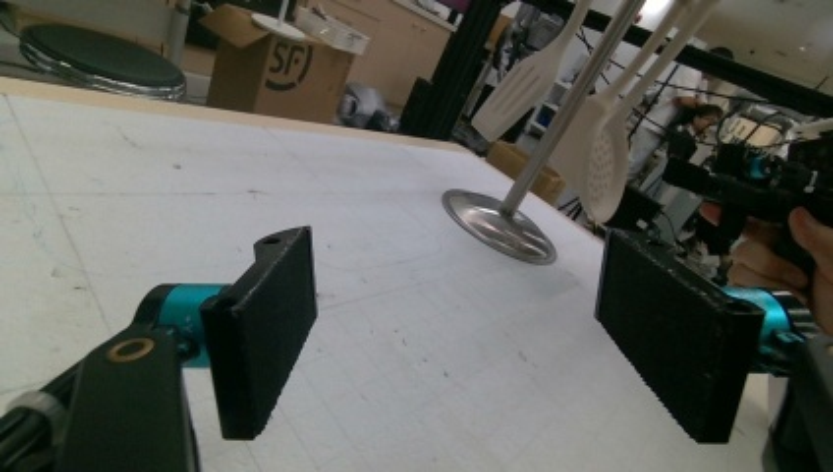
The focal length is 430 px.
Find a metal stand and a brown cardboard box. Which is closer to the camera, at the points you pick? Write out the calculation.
Metal stand: at (490, 217), depth ≈ 48.0 cm
Brown cardboard box: at (279, 77), depth ≈ 172.4 cm
Compare the depths: 48.0 < 172.4
Closer to the camera: metal stand
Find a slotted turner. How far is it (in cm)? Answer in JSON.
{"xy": [521, 89], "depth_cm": 46.6}
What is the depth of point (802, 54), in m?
4.292
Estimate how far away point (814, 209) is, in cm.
29.9
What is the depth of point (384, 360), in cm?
23.7
